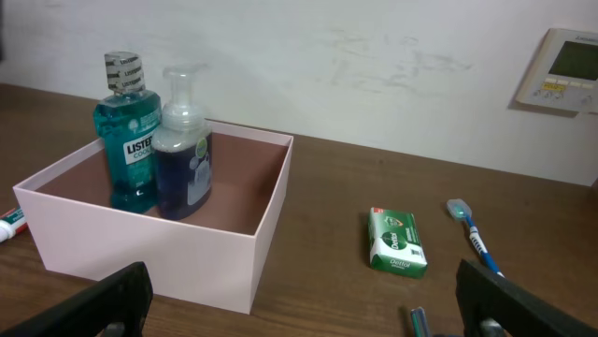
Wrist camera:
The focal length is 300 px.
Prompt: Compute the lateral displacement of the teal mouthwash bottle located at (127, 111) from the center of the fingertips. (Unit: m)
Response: 0.164 m left

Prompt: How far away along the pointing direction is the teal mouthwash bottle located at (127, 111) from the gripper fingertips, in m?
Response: 0.213 m

